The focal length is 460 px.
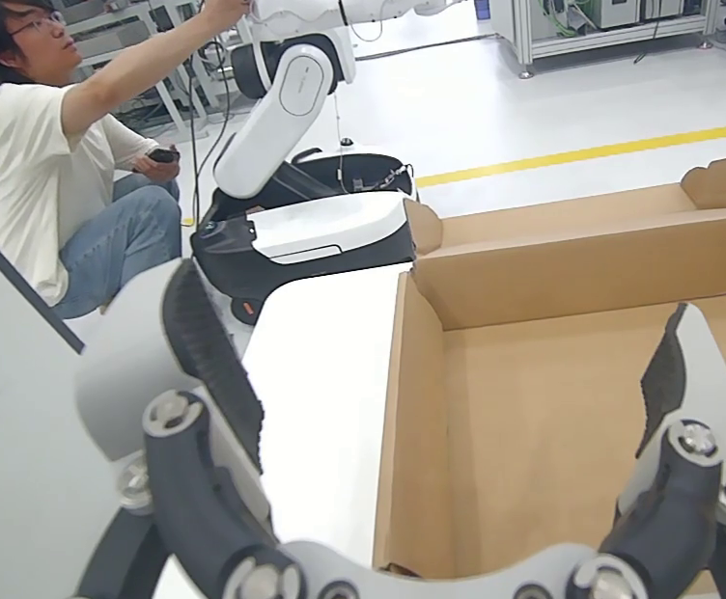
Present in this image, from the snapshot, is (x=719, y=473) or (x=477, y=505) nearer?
(x=719, y=473)

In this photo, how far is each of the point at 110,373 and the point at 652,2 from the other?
3.502 metres

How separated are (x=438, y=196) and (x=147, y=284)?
198.9 centimetres

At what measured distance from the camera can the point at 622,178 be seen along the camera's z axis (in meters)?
1.745

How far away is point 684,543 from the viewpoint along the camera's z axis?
0.062 meters

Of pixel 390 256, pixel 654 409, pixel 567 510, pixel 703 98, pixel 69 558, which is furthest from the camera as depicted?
pixel 703 98

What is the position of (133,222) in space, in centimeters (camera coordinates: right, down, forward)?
(-68.0, -23.1, 146.6)

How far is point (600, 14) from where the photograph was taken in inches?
100.06

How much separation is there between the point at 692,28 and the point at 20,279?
138.93 inches

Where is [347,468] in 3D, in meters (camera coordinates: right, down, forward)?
(-0.011, 0.117, 0.326)

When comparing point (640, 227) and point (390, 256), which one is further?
point (390, 256)

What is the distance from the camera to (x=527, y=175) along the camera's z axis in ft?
6.371

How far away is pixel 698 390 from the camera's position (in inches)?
3.32

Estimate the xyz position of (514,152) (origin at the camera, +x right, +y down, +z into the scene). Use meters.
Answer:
(0.722, -0.708, 2.120)

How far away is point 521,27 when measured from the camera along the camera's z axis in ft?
8.639

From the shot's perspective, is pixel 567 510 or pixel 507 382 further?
pixel 507 382

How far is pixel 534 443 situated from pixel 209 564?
25.6cm

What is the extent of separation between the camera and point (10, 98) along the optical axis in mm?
1161

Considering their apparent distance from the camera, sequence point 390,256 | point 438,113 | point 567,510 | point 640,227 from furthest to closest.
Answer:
point 438,113 > point 390,256 > point 640,227 > point 567,510

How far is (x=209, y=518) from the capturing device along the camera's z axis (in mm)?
71

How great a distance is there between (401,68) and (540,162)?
1.891 metres

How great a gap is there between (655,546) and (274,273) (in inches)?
54.16

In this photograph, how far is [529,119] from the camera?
2.325 metres
